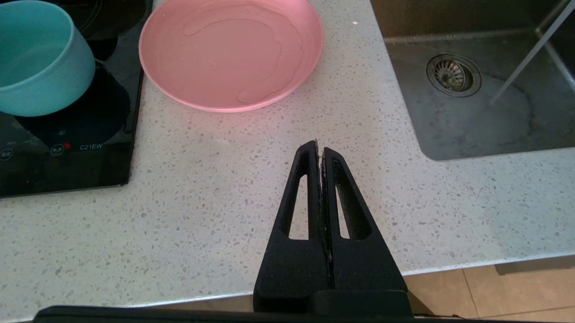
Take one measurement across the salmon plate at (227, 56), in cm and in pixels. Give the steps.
True size ≈ 19.6 cm
Edge pixels: (139, 56), (320, 56)
Size in pixels = 320 - 139 = 181 px
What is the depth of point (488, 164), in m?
0.298
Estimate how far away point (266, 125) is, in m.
0.313
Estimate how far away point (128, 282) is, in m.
0.245
